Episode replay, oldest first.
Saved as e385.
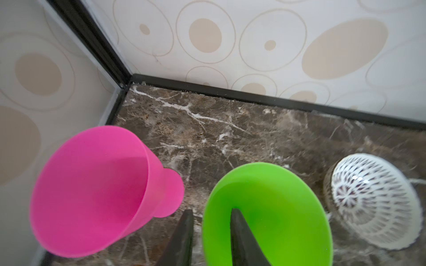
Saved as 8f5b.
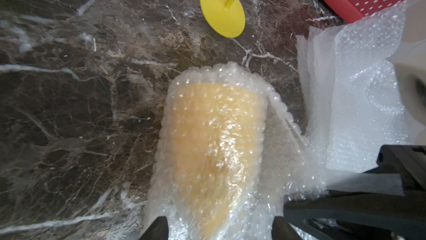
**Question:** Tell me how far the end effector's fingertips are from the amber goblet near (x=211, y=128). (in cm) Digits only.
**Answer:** 6.4

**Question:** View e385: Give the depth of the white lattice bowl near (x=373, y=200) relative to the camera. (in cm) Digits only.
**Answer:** 23.2

